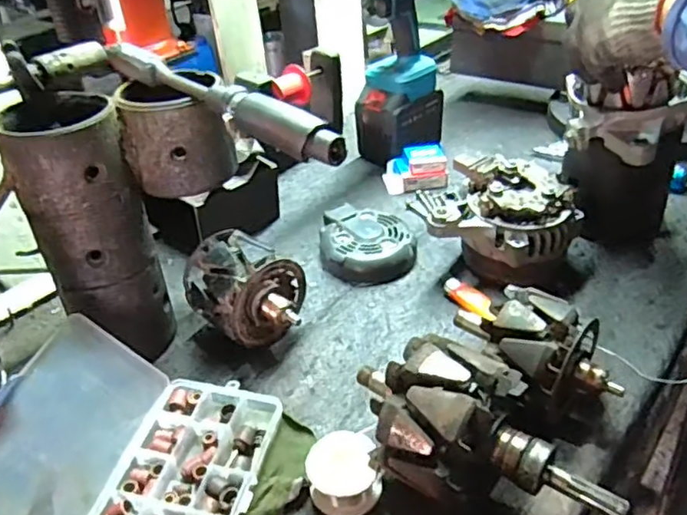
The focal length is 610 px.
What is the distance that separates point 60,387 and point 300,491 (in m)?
0.20

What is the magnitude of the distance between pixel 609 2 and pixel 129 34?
0.70 meters

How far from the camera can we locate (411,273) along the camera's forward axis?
65.1 centimetres

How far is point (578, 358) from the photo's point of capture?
1.507ft

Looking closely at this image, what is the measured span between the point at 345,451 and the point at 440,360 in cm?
10.1

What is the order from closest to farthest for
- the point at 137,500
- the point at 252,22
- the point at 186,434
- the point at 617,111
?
the point at 137,500 → the point at 186,434 → the point at 617,111 → the point at 252,22

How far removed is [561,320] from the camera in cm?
45.3

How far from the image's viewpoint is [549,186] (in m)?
0.60

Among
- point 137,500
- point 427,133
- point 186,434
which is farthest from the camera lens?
point 427,133

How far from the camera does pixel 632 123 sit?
0.57m

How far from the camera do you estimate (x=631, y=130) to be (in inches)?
22.30

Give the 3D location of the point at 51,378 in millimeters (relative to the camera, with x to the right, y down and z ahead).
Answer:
(-217, 90, 453)

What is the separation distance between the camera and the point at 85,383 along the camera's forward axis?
18.54 inches

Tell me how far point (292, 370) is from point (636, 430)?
29.4 centimetres

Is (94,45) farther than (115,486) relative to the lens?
Yes

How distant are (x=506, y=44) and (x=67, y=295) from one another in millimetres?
712

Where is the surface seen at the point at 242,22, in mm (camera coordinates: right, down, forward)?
(-216, -503, 1288)

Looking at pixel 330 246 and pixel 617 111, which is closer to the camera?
pixel 617 111

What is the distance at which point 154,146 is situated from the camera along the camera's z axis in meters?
0.48

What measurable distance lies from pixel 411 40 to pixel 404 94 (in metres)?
0.07

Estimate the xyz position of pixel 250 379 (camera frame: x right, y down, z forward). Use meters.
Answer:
(-0.083, 0.108, 0.544)

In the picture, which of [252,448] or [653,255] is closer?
[252,448]

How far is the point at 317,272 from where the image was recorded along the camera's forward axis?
25.89 inches
